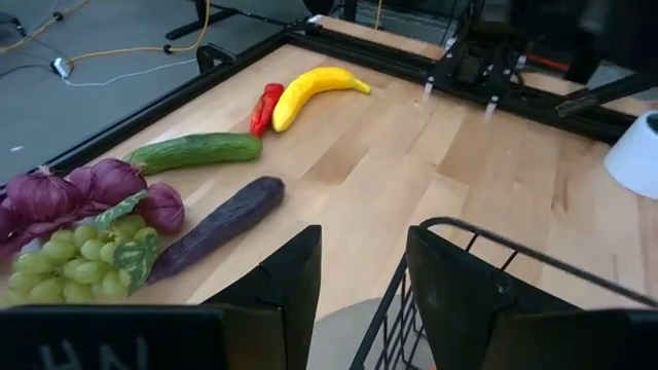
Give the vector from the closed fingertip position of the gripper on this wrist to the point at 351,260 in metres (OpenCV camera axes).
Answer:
(0.012, 0.064, 0.271)

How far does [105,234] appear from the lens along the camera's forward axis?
30.3cm

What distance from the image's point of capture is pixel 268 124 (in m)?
0.557

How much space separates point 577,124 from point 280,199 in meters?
0.550

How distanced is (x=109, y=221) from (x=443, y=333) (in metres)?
0.318

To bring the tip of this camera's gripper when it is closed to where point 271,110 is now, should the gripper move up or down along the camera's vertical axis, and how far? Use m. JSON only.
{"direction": "up", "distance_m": 0.147}

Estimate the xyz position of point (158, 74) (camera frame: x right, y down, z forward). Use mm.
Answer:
(-1113, -732, 2128)

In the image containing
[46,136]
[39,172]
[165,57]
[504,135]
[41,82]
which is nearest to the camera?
[39,172]

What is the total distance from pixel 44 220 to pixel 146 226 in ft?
0.298

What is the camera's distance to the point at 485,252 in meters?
0.395

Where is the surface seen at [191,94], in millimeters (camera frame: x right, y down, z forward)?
(-258, -173, 611)

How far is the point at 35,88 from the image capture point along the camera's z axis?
1892 millimetres

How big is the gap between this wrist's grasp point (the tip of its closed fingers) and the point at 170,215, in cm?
30.1

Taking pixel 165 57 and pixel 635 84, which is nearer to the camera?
pixel 635 84

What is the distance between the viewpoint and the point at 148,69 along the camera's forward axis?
2173 millimetres

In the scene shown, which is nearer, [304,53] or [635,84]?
[635,84]

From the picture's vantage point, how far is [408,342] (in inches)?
12.54

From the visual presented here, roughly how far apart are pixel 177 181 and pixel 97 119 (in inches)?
65.77

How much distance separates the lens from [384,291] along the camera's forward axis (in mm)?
356

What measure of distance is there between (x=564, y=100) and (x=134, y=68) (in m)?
2.419

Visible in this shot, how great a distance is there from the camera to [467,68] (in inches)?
24.82

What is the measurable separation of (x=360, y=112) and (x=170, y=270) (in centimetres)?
41.5

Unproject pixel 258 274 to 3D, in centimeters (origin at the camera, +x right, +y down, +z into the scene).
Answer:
(-1.6, 1.9, 7.3)

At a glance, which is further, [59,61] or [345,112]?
[59,61]

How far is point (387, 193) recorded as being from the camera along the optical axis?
0.462m

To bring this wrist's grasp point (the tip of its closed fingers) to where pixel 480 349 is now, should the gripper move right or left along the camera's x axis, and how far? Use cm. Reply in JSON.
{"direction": "right", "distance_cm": 1.8}

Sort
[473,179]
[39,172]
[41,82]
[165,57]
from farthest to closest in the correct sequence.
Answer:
1. [165,57]
2. [41,82]
3. [473,179]
4. [39,172]
